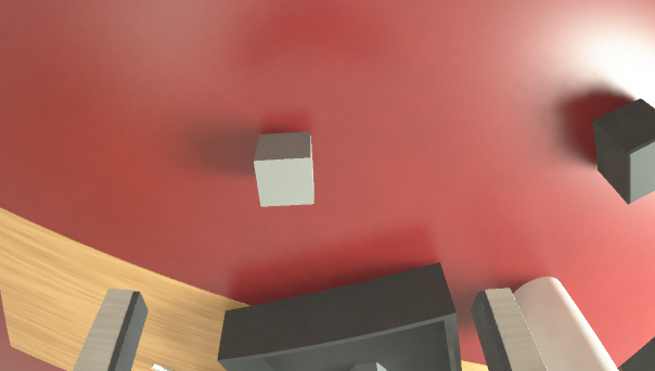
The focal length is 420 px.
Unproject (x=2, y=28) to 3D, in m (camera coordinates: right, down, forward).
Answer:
(-0.187, -0.092, 0.181)

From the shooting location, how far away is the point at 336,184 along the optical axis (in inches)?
9.89

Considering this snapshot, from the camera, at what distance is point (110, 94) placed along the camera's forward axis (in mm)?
211

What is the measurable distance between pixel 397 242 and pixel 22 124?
0.854ft

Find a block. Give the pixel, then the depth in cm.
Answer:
[284,169], 21.0 cm

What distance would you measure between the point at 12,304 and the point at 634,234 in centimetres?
57.0

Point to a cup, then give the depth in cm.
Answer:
(568,342), 24.9 cm

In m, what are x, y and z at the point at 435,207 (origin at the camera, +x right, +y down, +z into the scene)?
(0.069, 0.014, 0.264)

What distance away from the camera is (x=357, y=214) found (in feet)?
0.867

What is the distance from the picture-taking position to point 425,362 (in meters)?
0.363

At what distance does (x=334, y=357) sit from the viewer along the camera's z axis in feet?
1.148

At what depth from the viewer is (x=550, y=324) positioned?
26.9 cm

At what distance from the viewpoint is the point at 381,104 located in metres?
0.223

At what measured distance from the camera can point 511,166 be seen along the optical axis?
0.248 metres

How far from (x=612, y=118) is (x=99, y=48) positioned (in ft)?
0.996

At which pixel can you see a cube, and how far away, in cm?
(636, 149), 19.4 cm
